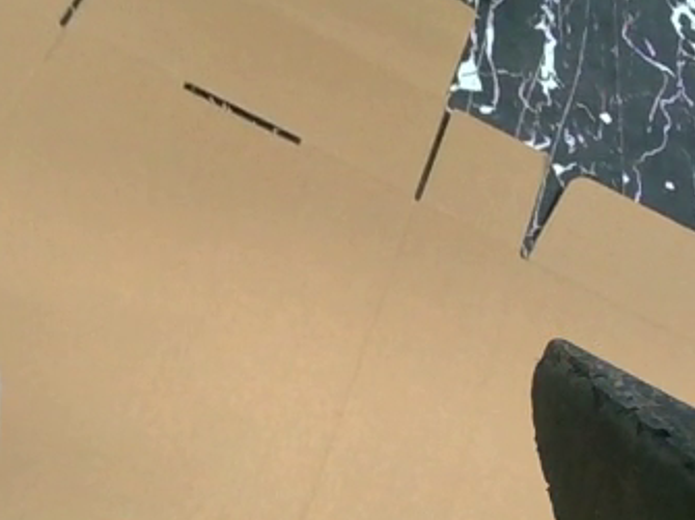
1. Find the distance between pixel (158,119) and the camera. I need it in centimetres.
about 39.9 centimetres
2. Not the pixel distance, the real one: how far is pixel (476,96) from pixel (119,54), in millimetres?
about 181 millimetres
